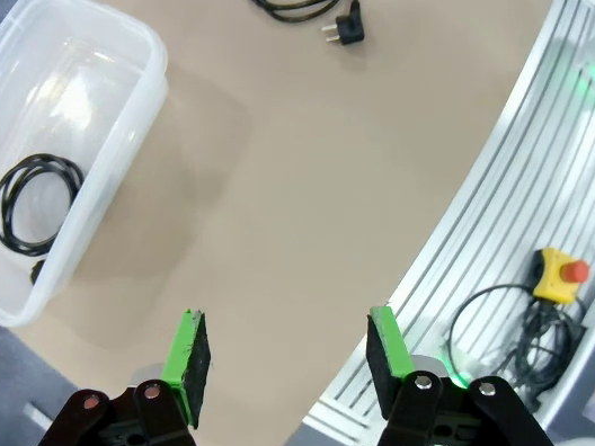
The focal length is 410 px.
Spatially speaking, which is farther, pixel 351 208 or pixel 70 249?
pixel 351 208

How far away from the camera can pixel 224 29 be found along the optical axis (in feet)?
1.491

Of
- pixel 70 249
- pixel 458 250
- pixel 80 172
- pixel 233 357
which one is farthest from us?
pixel 458 250

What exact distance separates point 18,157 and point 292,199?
1.155 feet

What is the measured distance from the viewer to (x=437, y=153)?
46.9 cm

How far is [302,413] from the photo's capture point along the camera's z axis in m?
0.465

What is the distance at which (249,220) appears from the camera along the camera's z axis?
45.8cm

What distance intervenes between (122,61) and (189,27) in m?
0.093

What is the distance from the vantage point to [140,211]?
451mm

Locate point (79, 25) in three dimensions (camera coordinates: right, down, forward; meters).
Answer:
(-0.250, -0.228, 0.386)

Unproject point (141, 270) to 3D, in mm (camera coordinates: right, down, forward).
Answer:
(-182, 56, 452)

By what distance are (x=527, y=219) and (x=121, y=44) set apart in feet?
2.183

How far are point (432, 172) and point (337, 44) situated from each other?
192 millimetres

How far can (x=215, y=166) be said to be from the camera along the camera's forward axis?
0.456m

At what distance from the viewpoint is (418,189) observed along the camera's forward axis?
0.468 m

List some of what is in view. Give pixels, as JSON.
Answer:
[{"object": "clear plastic bin", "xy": [150, 52]}]

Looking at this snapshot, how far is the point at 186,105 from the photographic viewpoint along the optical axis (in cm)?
45.3

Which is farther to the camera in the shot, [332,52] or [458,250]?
[458,250]
